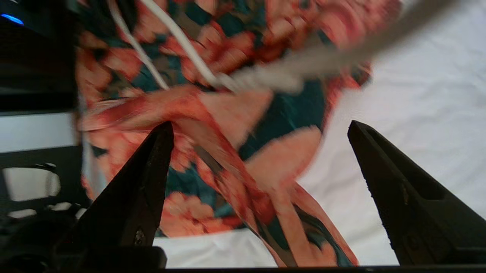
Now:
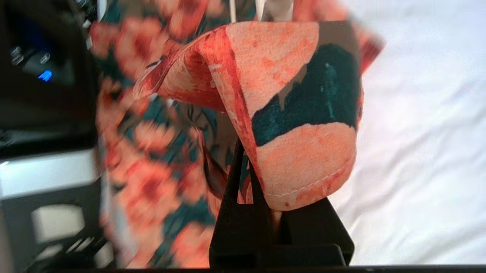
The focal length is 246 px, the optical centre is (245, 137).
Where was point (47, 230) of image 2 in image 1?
[17, 190]
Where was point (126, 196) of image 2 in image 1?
[108, 163]
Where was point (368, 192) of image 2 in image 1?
[340, 173]
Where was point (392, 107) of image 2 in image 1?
[371, 100]
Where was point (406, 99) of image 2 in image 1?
[385, 94]
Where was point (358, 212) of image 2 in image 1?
[329, 190]
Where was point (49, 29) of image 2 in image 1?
out of view
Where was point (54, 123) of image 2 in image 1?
[27, 78]
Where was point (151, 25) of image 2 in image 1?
out of view
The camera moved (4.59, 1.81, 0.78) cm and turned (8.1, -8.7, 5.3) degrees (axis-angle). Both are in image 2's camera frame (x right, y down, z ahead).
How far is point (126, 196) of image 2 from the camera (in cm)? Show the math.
In image 1: (108, 163)
Lens distortion: small
Without the rotation = (108, 163) rotated by (-8.1, 8.7, -5.3) degrees = (155, 206)
Parallax in x = 155 - 126 = 29 px
Pixels from centre = 155 - 245 = -90 px
Depth = (focal length * move right - pixels from centre * move ahead) / parallax = (246 * 4.59 - (-90) * 0.78) / 29 = (1129.14 - (-70.2)) / 29 = 1199.34 / 29 = 41.4 cm
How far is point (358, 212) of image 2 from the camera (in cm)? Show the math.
In image 1: (329, 190)
Lens distortion: small
Without the rotation = (329, 190) rotated by (-8.1, 8.7, -5.3) degrees = (385, 222)
Parallax in x = 385 - 358 = 27 px
Pixels from centre = 385 - 245 = 140 px
Depth = (focal length * move right - pixels from centre * move ahead) / parallax = (246 * 4.59 - 140 * 0.78) / 27 = (1129.14 - 109.2) / 27 = 1019.94 / 27 = 37.8 cm
